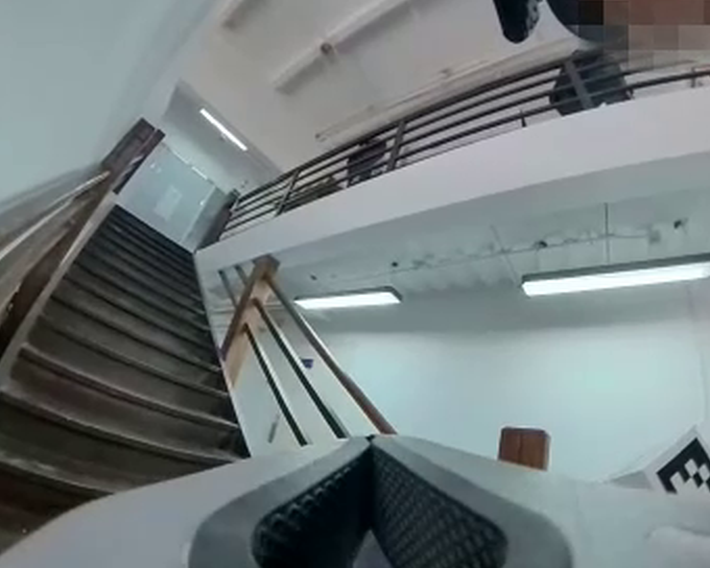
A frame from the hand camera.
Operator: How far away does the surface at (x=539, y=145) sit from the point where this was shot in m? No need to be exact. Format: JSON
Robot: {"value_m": 1.4}
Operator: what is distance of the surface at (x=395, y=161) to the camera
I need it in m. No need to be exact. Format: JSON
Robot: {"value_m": 2.3}
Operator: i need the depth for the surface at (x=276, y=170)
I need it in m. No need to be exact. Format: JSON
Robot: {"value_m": 4.9}
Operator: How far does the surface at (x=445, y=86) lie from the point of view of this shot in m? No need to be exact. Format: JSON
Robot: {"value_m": 4.1}
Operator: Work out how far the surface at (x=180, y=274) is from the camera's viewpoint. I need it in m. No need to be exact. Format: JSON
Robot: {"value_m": 3.0}
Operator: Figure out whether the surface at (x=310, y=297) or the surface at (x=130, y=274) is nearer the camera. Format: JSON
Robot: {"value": "surface at (x=130, y=274)"}
